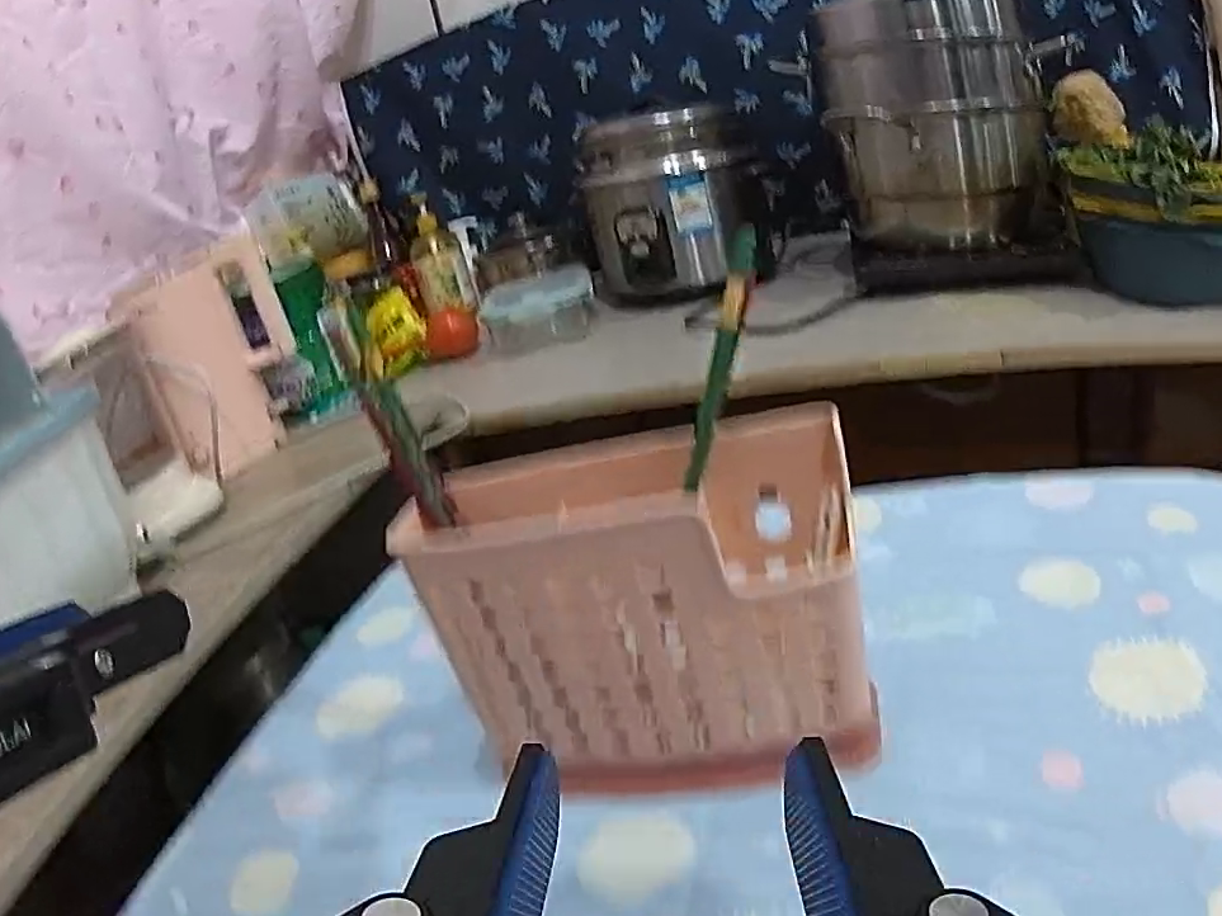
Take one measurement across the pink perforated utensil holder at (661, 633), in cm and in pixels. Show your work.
Physical span ≈ 15.8 cm
Edge pixels: (606, 442), (670, 788)
Span in the image = √((670 - 606)² + (788 - 442)²) = 352 px
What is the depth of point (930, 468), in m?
0.837
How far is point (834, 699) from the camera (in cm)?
32.5
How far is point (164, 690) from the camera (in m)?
0.437
